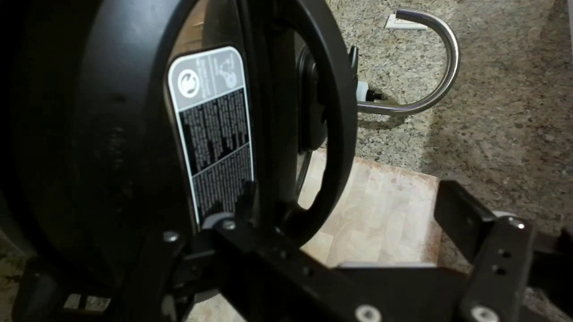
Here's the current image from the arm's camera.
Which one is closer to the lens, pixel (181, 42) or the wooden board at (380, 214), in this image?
pixel (181, 42)

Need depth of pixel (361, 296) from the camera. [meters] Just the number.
0.078

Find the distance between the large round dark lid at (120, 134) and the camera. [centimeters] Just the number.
12.5

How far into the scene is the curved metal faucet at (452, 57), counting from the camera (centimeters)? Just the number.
62.2

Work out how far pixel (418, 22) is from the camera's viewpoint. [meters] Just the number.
0.645

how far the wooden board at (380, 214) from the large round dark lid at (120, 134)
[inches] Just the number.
19.5

